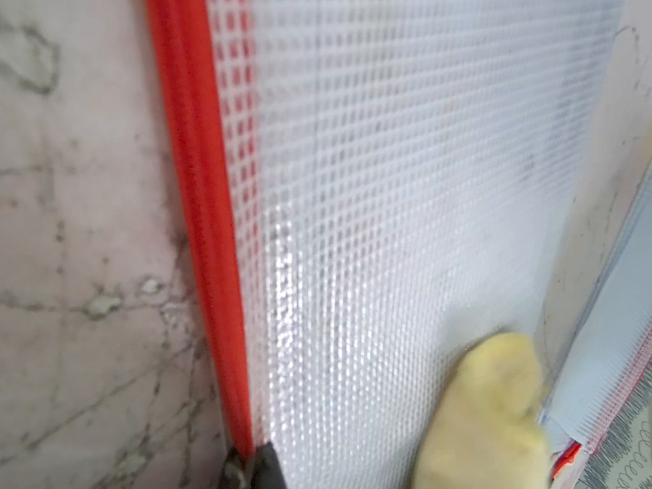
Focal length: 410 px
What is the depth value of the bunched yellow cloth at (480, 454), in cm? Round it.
Estimated at 15cm.
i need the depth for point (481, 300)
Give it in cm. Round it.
That's 16cm.
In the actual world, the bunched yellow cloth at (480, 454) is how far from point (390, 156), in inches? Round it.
Best guess: 4in.
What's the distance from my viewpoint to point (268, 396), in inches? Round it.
Close to 4in.
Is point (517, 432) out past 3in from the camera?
Yes.
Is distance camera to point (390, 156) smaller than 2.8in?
No.
